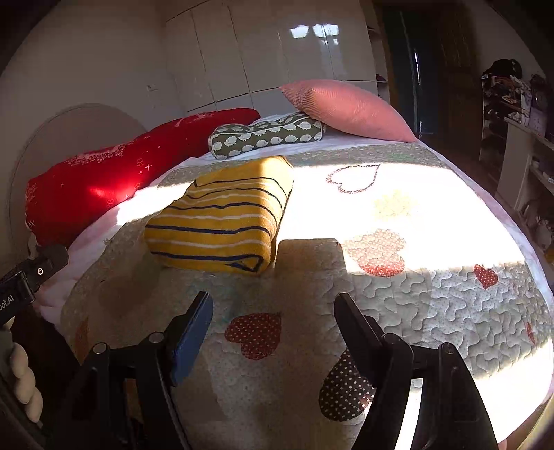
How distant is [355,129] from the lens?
0.572 metres

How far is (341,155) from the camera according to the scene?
0.516 meters

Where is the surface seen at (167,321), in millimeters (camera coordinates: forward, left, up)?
(221, 127, -100)

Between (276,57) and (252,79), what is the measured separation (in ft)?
1.064

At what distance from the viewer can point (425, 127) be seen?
2.166 metres

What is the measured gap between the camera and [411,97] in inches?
77.41

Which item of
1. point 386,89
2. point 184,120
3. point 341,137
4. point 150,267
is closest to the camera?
point 150,267

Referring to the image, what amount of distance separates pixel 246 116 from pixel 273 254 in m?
1.198

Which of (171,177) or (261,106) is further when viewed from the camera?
(261,106)

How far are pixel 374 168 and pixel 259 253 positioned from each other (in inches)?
13.58

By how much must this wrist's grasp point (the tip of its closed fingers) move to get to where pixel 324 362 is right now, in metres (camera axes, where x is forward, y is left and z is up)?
(0.029, -0.043, -0.070)

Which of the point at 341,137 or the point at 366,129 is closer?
the point at 366,129

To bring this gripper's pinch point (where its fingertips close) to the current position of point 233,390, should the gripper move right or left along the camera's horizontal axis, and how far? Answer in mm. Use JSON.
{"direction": "left", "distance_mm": 36}

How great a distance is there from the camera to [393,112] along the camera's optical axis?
51.6 centimetres

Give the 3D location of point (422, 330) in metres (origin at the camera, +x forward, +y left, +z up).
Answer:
(0.154, -0.144, -0.088)

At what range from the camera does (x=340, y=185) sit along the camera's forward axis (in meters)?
0.385

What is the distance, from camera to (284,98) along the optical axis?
5.731 ft

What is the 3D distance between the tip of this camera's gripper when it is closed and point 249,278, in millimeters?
134

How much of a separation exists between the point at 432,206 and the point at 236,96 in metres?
2.157

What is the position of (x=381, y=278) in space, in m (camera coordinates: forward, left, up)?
(0.215, -0.121, -0.044)

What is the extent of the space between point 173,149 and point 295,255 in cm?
69.8

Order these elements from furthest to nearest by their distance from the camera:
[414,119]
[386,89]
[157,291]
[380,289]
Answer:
1. [414,119]
2. [386,89]
3. [157,291]
4. [380,289]

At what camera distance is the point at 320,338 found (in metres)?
0.180

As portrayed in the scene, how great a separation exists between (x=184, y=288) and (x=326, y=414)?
22.9cm

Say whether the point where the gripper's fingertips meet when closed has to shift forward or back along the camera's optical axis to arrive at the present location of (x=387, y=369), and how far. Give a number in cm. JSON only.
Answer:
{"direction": "back", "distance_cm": 7.4}

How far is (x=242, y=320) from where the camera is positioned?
0.692ft

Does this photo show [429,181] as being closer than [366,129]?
Yes
